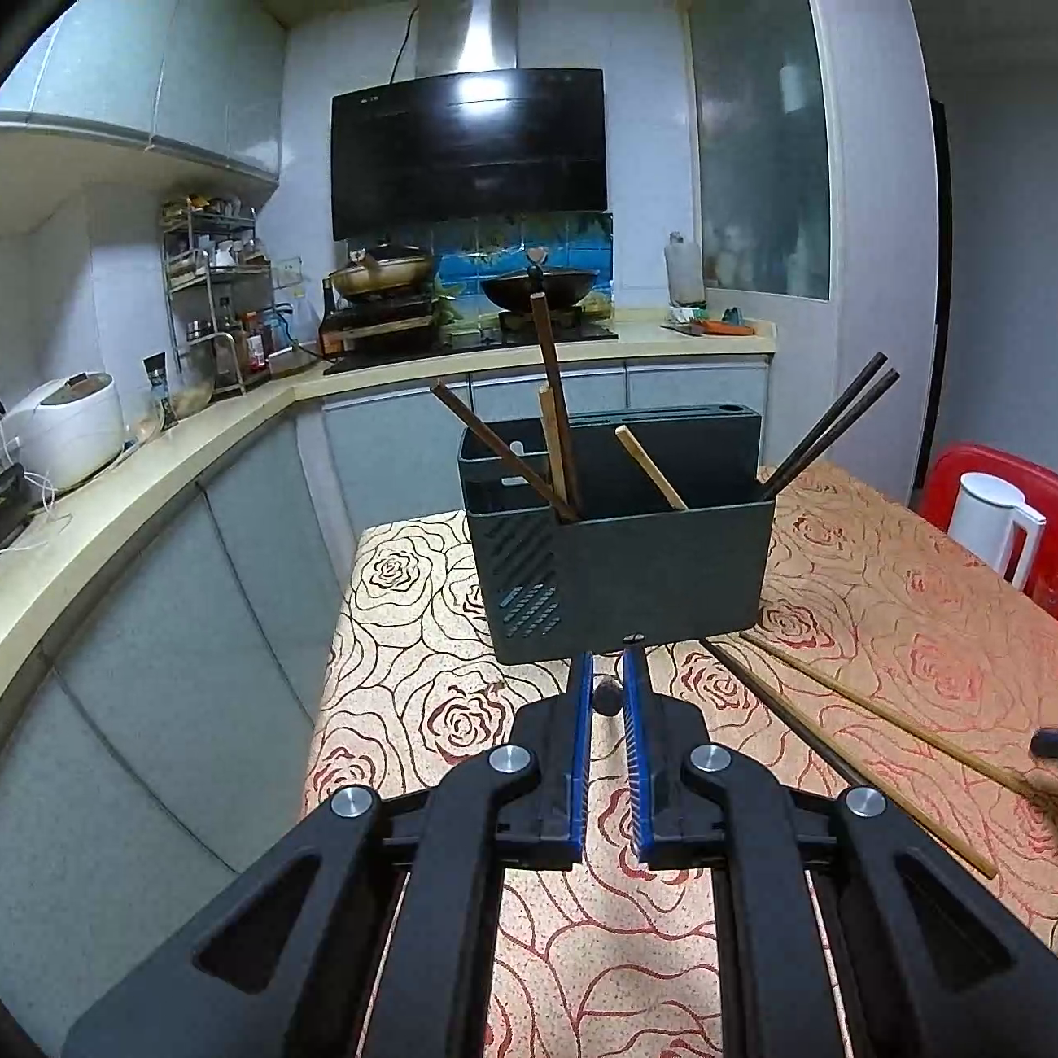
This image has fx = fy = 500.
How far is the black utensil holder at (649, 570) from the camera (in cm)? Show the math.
True size ≈ 20.4 cm
Edges: (474, 551), (774, 506)
Apparent size = √((774 − 474)² + (551 − 506)²) = 303 px
Distance from the camera = focal length × true size ÷ apparent size = 500 × 20.4 ÷ 303 = 33.7 cm
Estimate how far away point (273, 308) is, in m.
1.228
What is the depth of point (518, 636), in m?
0.352
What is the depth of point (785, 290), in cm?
106.3
